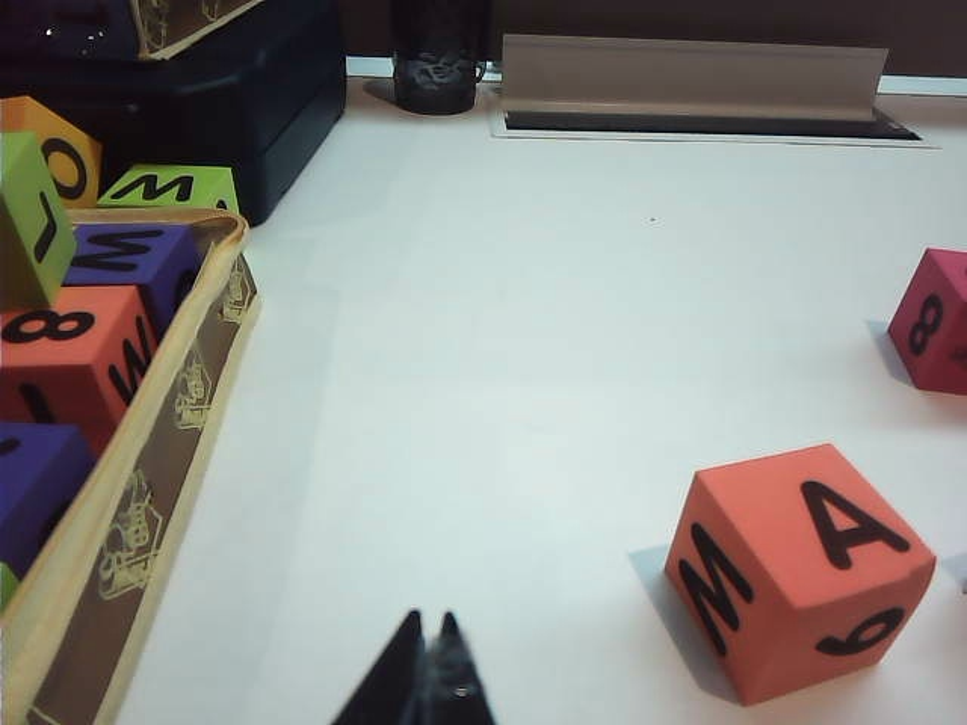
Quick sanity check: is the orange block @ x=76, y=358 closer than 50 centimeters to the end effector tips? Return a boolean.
True

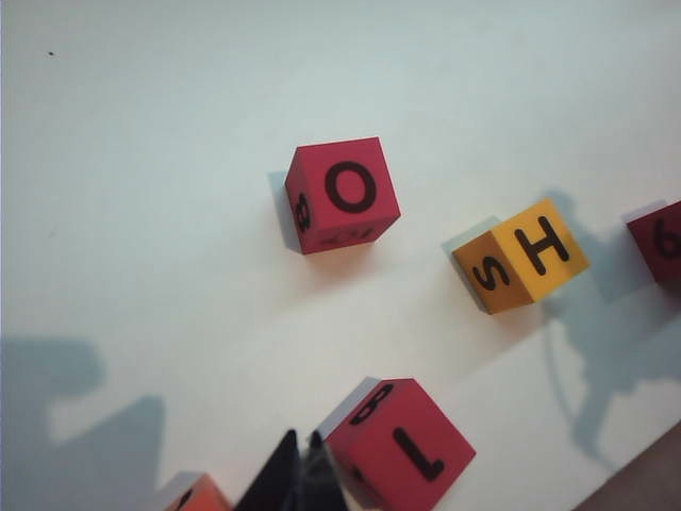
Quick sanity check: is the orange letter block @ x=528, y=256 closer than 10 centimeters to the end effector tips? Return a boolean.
False

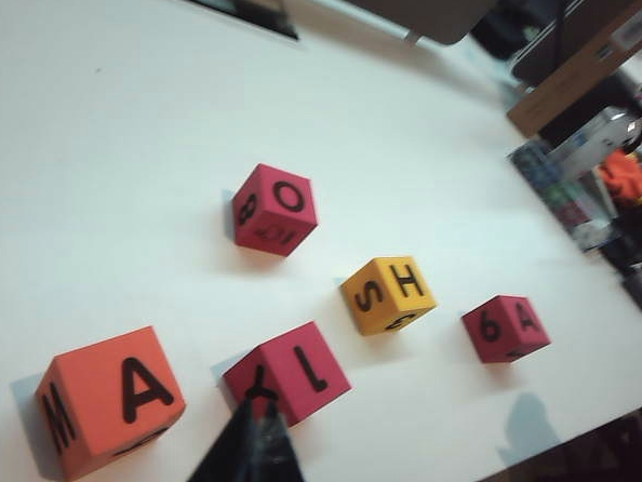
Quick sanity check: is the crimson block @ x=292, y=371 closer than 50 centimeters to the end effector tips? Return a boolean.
True

